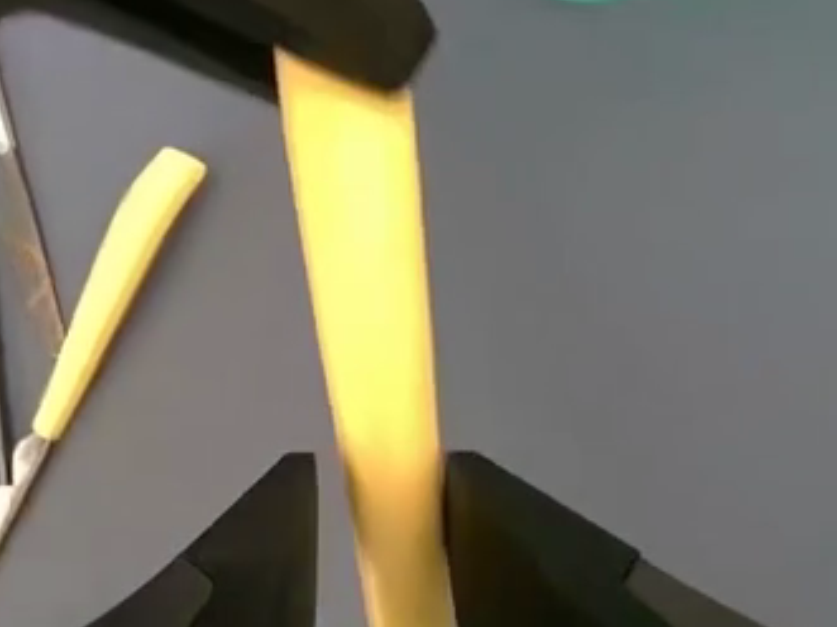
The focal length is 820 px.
**From fingertips to the yellow handle at (355, 259), what's the distance? Roughly is fine.**
Approximately 0.03 metres.

